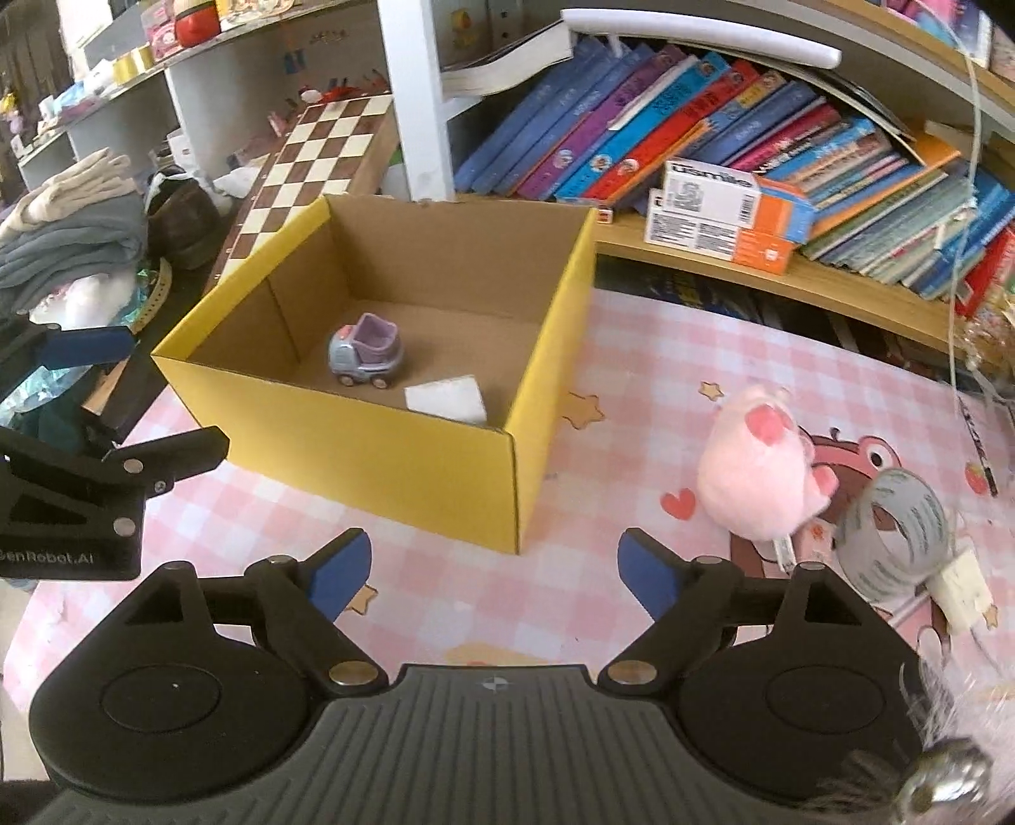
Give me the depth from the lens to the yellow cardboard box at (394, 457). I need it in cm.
About 22.8 cm
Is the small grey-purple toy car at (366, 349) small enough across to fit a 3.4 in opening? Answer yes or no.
Yes
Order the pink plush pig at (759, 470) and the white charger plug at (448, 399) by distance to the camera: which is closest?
The pink plush pig
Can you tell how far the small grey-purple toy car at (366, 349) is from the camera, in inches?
About 13.4 in
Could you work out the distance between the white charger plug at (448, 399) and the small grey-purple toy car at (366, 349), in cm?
About 7.7 cm
